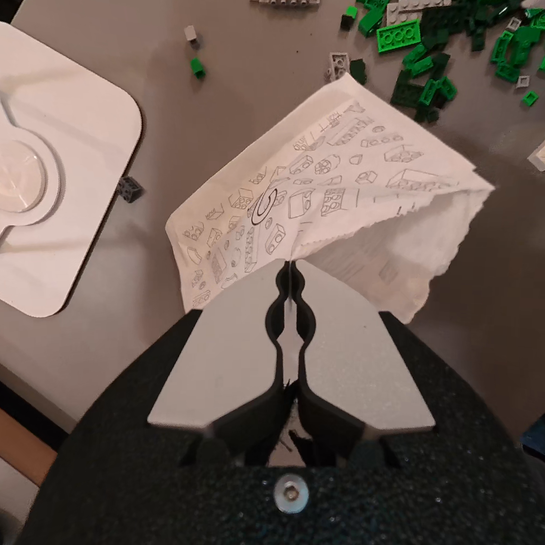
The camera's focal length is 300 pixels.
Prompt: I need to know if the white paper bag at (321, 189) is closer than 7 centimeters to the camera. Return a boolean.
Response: False

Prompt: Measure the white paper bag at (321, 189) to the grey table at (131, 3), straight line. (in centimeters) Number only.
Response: 26.3

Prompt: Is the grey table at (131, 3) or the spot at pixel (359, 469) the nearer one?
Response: spot at pixel (359, 469)

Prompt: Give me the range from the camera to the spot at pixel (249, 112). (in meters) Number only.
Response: 0.263

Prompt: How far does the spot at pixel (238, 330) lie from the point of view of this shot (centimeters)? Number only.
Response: 8.8

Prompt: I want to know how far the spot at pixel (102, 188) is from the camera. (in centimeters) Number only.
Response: 28.3

